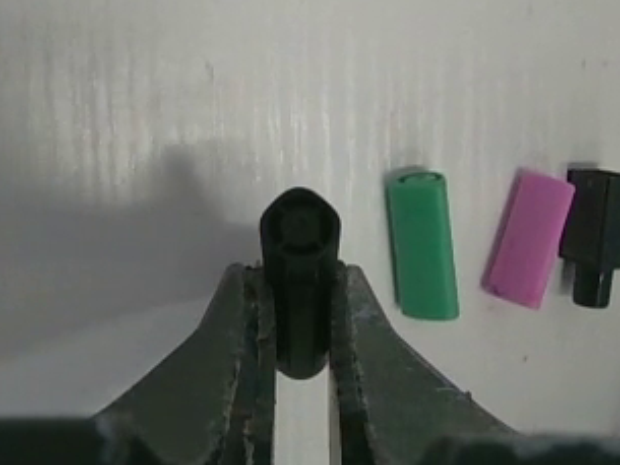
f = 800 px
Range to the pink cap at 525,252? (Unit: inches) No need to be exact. Roughly 7 inches.
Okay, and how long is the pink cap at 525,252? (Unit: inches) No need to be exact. Probably 1 inch.
